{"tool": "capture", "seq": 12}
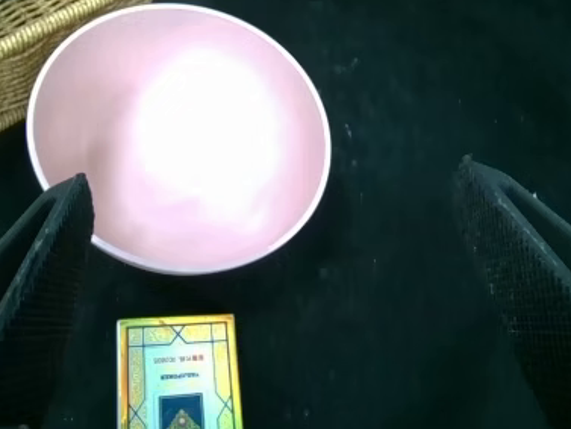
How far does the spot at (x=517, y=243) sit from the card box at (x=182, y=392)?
19.0 cm
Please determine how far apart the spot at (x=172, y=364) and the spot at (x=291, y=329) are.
7.4 cm
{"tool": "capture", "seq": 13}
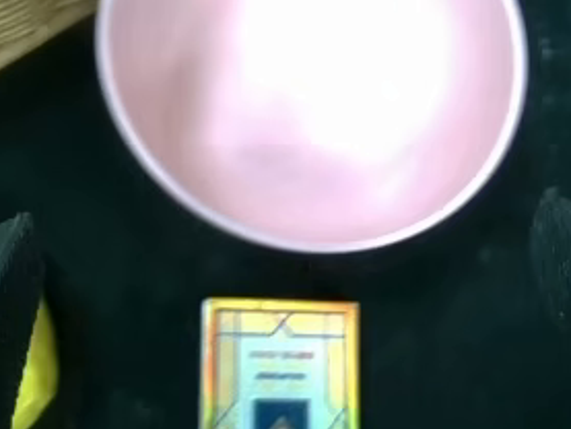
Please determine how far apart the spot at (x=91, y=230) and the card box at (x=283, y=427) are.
11.1 cm
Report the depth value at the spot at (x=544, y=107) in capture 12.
42.1 cm
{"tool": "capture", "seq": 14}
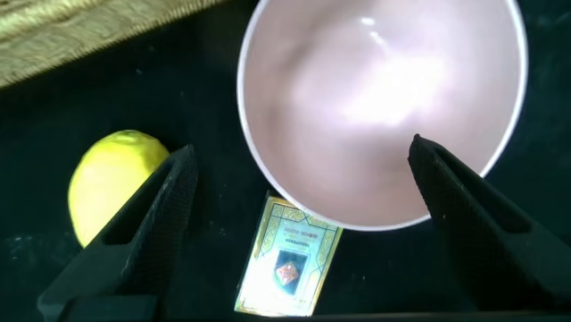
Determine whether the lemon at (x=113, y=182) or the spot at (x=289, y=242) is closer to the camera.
the lemon at (x=113, y=182)
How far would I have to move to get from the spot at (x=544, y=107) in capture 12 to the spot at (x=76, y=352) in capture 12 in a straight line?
39.8 cm
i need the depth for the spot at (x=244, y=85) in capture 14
13.8 cm
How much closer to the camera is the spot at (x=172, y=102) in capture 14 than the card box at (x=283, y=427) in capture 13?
5.1 cm
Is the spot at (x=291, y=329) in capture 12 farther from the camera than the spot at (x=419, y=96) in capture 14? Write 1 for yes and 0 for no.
1
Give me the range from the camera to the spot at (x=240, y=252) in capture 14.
22.5 cm
